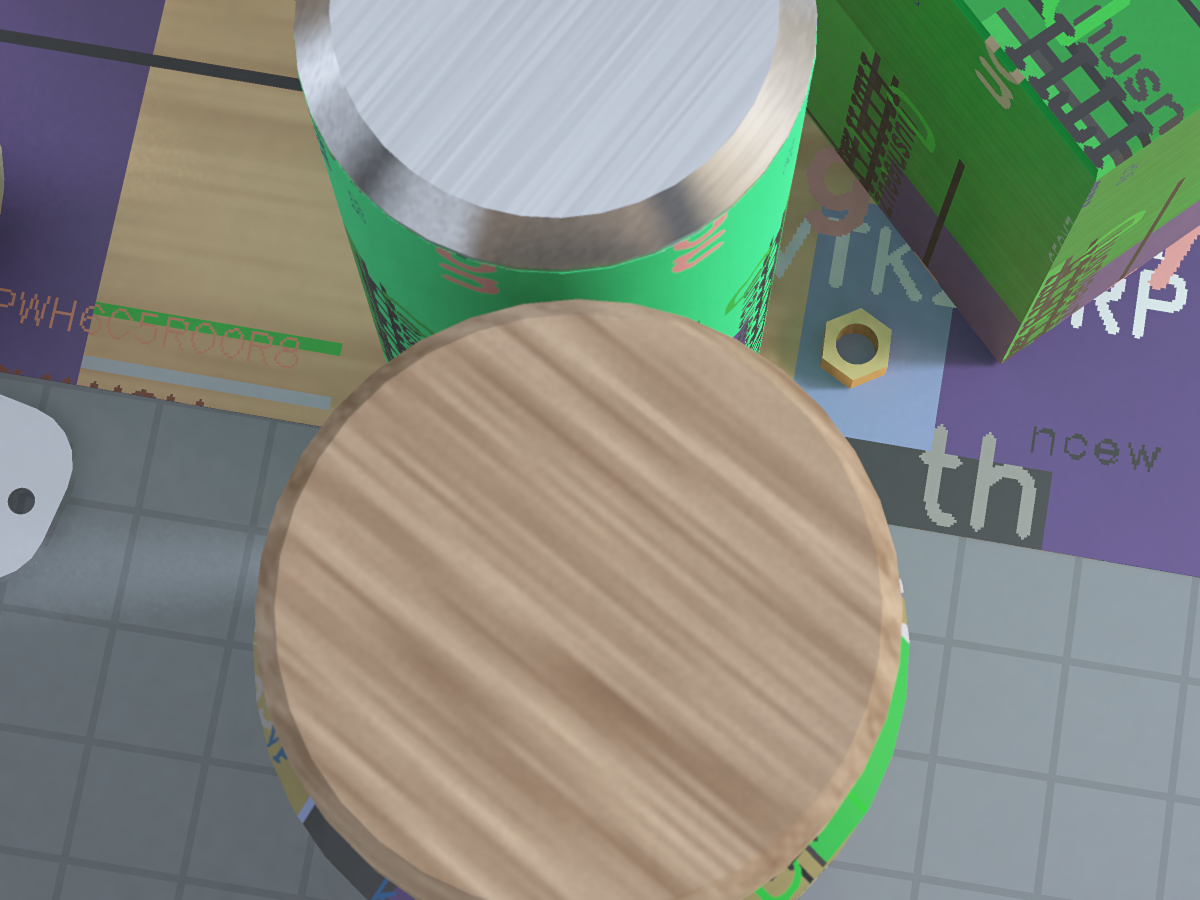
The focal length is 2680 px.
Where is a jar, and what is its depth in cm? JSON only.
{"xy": [580, 619], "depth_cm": 23.7}
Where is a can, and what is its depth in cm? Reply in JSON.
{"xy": [559, 152], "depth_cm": 26.3}
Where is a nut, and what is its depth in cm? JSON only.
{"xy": [866, 329], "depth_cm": 39.5}
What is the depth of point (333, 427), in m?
0.242
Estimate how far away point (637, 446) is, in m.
0.241
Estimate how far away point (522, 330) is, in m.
0.243
